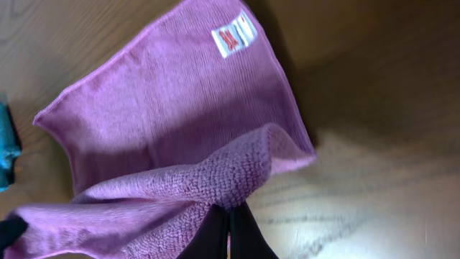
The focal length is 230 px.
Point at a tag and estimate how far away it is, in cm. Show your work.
Location: (235, 35)
Opposite edges: (217, 46), (252, 24)
Size in pixels = √((252 − 217)² + (46 − 24)²) = 41 px
True size ≈ 3.1 cm
Depth = focal length × true size / size in pixels = 230 × 3.1 / 41 = 17.4 cm
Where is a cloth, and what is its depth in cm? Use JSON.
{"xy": [176, 126], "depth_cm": 20.8}
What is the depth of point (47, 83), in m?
0.338
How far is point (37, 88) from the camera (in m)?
0.357
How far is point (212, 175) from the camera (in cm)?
9.7
